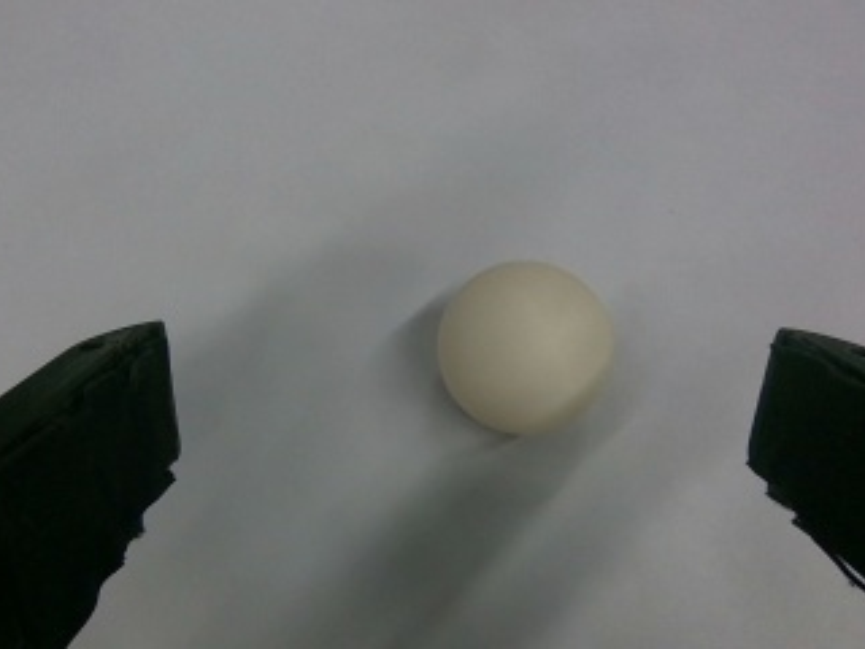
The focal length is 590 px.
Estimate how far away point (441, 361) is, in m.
0.135
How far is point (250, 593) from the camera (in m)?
0.139
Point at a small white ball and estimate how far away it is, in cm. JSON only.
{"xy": [525, 350], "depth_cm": 12.2}
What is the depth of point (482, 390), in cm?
12.8
